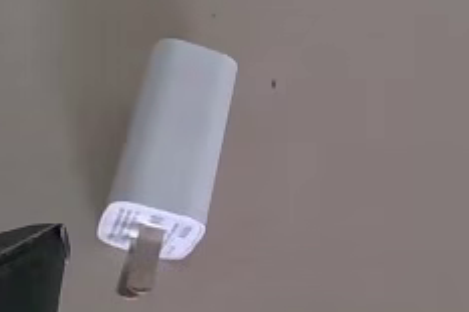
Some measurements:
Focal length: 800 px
Let me know the length of the charger seen at (174, 149). In millimetres, please. Leave out the unit. 68
What gripper opening do I need for the charger seen at (174, 149)? In millimetres, please. Leave out the unit. 24
From this vantage point, how far off is the charger seen at (174, 149)? In millimetres, please. Leave out the unit. 195
